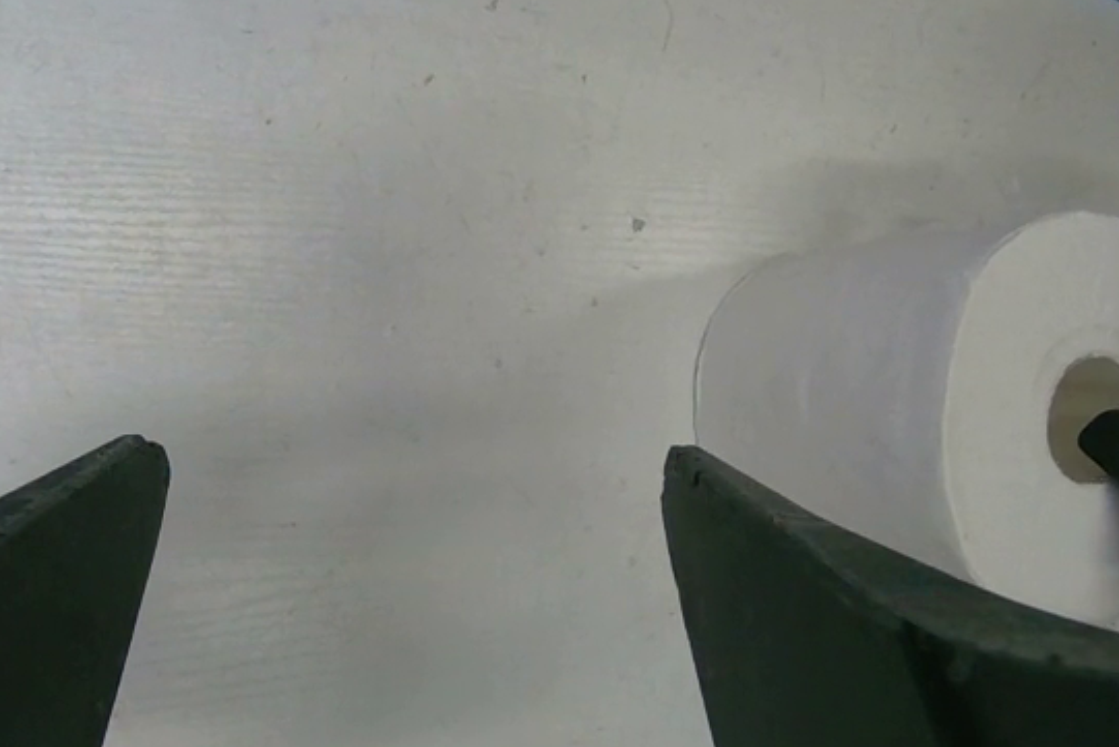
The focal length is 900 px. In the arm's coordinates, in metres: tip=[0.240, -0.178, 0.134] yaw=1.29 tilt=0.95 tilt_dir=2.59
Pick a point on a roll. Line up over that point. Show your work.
Roll: at (892, 400)
Spot straight below the gripper: (279, 422)
Error right in the picture ≈ 0.142 m
Error up in the picture ≈ 0.008 m
Picture right, in the arm's axes = (cos(yaw), sin(yaw)) = (cos(1.29), sin(1.29)) = (0.277, 0.961)
Picture up, in the arm's axes = (-sin(yaw), cos(yaw)) = (-0.961, 0.277)
Move = error right × picture right + error up × picture up = 0.142 × (0.277, 0.961) + 0.008 × (-0.961, 0.277) = (0.032, 0.139) m
Target = tip + move = (0.240, -0.178) + (0.032, 0.139) = (0.272, -0.039) m
Length of the move = √(0.032² + 0.139²) = 0.143 m
Already lined up (within 0.02 m)? 0.143 ≥ 0.02, so no
